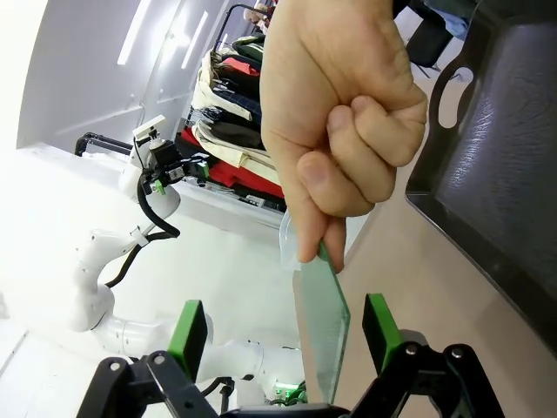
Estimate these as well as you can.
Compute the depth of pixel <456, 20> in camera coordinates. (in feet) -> 3
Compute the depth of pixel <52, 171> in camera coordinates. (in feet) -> 5
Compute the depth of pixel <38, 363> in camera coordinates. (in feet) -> 7
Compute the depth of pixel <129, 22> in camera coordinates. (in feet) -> 8
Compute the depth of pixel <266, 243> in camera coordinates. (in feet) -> 6
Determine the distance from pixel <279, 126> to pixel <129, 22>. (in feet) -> 10
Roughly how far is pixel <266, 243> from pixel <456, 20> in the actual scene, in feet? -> 5
